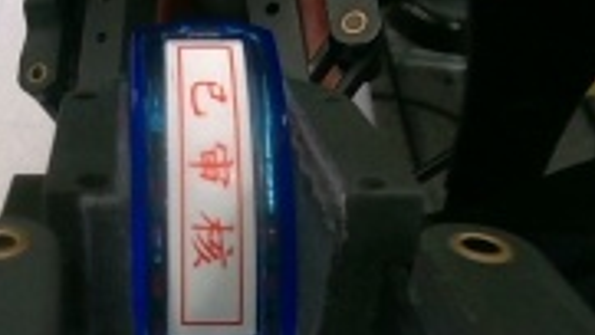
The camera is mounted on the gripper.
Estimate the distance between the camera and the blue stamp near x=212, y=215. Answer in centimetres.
Roughly 10.4 cm.
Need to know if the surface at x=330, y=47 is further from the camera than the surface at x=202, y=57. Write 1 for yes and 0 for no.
1
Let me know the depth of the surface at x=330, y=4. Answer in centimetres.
Roughly 15.4 cm.
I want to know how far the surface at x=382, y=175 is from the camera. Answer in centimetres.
Roughly 9.1 cm.
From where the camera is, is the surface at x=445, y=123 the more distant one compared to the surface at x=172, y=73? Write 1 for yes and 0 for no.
1
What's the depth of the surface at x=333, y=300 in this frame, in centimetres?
Roughly 9.2 cm.
